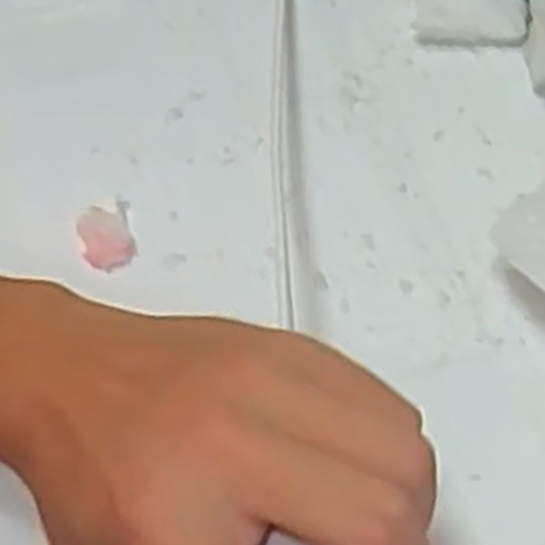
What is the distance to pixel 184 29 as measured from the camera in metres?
0.472

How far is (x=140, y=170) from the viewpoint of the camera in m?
0.439

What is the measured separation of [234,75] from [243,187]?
0.052m

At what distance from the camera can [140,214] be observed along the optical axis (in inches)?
16.99

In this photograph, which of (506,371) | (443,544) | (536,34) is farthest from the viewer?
(536,34)

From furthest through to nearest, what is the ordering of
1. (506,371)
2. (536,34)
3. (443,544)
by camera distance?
(536,34)
(506,371)
(443,544)

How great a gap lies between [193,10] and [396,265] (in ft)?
0.487

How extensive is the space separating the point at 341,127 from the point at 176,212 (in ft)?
0.244

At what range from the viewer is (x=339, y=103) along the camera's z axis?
0.451 m

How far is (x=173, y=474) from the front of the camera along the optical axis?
0.877 ft

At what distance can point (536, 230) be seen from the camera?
38.8 cm

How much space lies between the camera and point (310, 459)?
0.876ft

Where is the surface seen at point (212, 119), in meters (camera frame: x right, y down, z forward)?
(-0.024, -0.062, 0.451)

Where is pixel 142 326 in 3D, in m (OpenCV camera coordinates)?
(-0.037, 0.015, 0.329)

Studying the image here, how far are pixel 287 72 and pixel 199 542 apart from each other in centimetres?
24.7

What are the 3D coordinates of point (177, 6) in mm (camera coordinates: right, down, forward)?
(-41, -115, 480)

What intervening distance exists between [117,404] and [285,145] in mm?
180

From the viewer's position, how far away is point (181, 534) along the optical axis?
0.262 meters

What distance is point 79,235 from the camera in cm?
42.2

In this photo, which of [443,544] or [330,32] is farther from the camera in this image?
[330,32]

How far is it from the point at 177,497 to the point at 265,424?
1.04 inches
